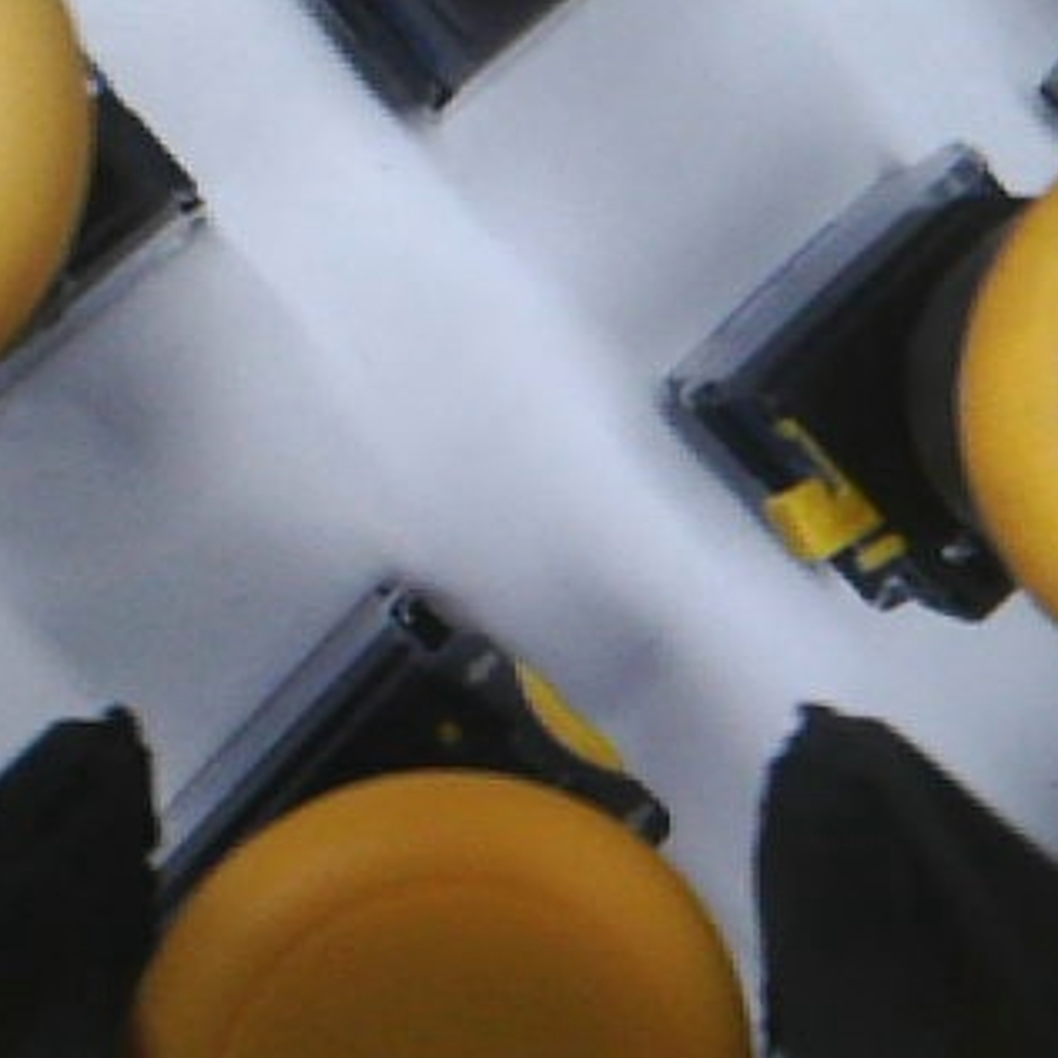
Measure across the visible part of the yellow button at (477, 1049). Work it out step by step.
Actual size ≈ 3.7 cm
Endpoints: (132, 1049), (748, 1049)
Apparent size = 748 − 132 = 616 px
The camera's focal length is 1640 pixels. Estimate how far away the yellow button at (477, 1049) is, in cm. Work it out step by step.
Distance = focal length × actual size ÷ apparent size = 1640 × 3.7 ÷ 616 = 9.9 cm
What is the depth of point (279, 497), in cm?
16.8
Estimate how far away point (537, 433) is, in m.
0.171
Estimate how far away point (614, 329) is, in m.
0.172
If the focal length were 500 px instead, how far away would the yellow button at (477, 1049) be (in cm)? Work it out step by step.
Distance = focal length × actual size ÷ apparent size = 500 × 3.7 ÷ 616 = 3.0 cm
